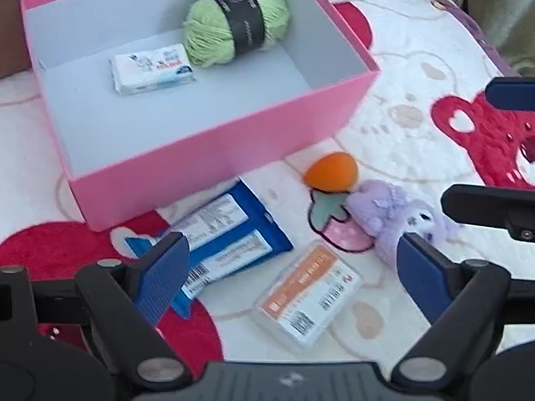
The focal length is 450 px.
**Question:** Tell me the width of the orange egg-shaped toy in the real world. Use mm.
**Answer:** Just about 53 mm.

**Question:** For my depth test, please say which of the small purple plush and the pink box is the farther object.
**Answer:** The small purple plush, it's more distant.

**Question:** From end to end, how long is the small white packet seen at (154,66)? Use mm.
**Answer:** 82 mm.

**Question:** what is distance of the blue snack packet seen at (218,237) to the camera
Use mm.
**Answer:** It's roughly 379 mm from the lens.

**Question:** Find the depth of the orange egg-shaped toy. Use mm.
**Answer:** About 428 mm.

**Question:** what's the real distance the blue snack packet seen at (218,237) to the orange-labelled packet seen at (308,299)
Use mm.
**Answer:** Approximately 94 mm.

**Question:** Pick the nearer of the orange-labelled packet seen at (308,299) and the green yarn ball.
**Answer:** That's the orange-labelled packet.

